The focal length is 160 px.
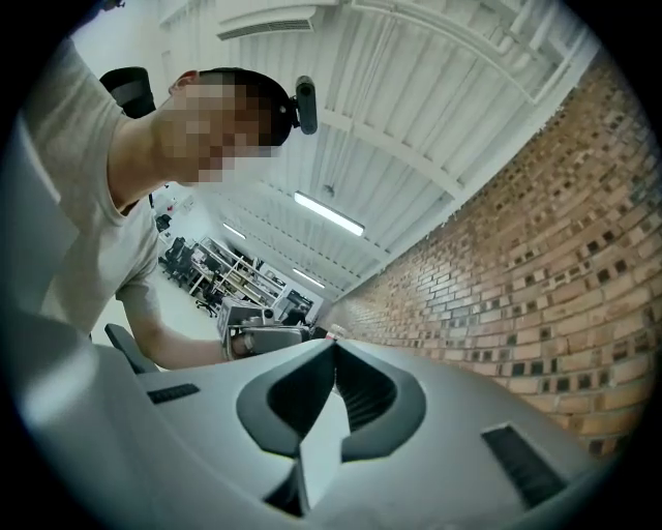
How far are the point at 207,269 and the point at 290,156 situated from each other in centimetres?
343.9

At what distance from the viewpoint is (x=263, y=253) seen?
15.440 feet

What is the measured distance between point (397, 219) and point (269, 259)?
3930mm

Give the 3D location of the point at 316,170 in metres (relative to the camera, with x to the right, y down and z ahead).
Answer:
(-0.241, -1.459, 2.214)

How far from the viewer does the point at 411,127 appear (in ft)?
3.885

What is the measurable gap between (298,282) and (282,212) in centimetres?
222.4

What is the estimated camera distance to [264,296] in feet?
13.783

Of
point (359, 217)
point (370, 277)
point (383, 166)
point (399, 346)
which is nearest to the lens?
point (399, 346)

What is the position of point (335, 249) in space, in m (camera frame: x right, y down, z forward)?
(0.098, -0.319, 3.610)

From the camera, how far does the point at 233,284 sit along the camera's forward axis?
3801 mm

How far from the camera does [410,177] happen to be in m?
1.644

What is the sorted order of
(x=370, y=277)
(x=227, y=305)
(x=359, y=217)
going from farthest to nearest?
(x=370, y=277) > (x=359, y=217) > (x=227, y=305)

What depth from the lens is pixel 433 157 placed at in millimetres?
1303

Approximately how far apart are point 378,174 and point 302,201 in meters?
1.135

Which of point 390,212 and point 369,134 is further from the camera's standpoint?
point 390,212

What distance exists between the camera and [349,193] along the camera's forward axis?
2.288m

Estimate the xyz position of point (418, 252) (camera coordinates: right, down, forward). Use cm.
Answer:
(99.5, -13.3, 164.4)

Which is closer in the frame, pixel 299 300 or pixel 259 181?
pixel 259 181

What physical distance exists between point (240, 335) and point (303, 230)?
350.0 cm

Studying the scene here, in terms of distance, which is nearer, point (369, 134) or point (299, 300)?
point (369, 134)

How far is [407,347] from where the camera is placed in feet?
3.196

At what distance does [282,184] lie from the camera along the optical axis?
2.774m

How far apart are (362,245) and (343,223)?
0.947 meters
